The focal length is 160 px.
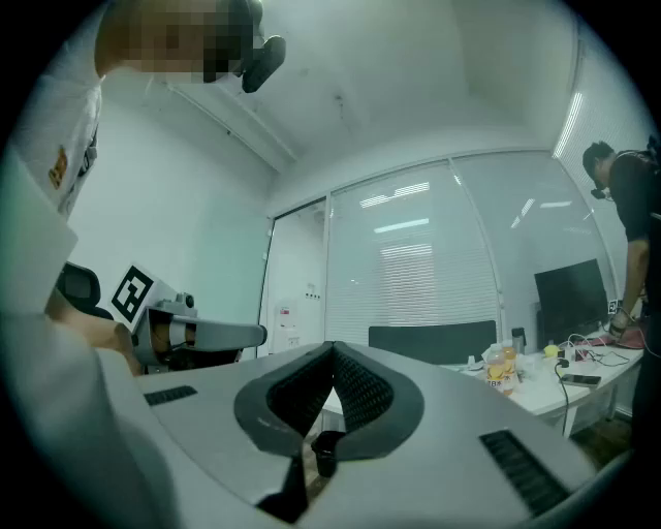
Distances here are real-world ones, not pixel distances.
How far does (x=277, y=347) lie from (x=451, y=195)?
2.659 metres

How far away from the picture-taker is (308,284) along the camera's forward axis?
1.942 m

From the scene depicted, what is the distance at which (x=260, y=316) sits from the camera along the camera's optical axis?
66.54 inches

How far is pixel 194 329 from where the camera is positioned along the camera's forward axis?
0.383ft

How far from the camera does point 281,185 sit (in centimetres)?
225.2

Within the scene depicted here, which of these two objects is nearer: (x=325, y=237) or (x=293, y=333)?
(x=325, y=237)

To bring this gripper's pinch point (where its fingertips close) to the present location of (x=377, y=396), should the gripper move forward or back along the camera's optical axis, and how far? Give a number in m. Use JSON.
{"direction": "back", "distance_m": 0.046}

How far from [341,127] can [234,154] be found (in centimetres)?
161.1

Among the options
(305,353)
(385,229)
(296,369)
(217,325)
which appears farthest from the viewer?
(385,229)

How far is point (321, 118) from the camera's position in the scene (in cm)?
176.3

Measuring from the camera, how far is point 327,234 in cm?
147.5

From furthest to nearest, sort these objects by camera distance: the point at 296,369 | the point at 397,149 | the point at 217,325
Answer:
the point at 397,149 > the point at 217,325 > the point at 296,369

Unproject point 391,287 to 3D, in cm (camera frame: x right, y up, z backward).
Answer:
(42.0, -16.9, -105.1)

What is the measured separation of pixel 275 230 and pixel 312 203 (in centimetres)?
67.3

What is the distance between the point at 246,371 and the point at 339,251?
1327 mm

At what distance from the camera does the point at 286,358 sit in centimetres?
8.1

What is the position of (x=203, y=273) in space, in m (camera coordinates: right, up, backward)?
(-1.254, -0.093, -1.272)

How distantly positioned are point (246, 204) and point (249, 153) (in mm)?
1001

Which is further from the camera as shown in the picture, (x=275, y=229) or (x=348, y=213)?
(x=275, y=229)

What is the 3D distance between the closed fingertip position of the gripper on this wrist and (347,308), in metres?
1.103

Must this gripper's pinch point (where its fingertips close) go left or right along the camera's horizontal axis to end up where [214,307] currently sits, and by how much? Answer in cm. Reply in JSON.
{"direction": "left", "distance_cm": 115.2}

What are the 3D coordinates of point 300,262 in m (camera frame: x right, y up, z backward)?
(-0.430, 0.011, -2.048)

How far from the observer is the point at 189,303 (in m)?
0.166

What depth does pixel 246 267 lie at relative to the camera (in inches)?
65.87

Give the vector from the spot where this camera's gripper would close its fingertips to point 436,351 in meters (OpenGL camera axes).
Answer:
(0.623, -0.469, -0.644)

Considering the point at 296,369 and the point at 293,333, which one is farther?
the point at 293,333

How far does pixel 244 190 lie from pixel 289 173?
82.6 cm
